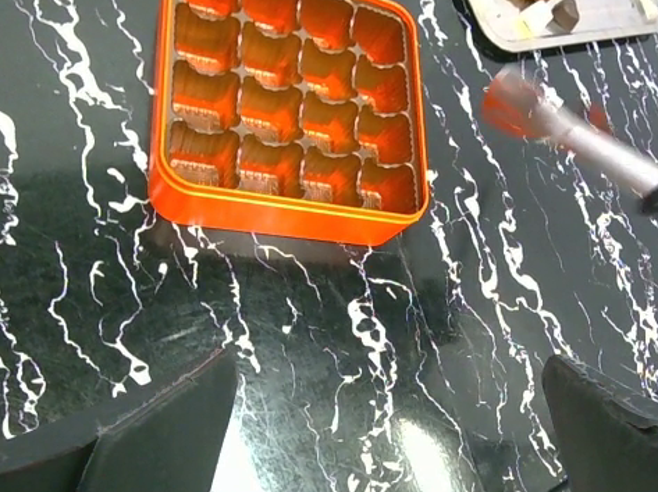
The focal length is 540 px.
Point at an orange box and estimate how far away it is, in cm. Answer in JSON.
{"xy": [291, 134], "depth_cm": 39.5}
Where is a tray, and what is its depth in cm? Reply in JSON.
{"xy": [619, 6], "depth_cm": 69.1}
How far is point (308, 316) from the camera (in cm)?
39.0
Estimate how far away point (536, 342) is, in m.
0.490
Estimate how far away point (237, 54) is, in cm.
36.7
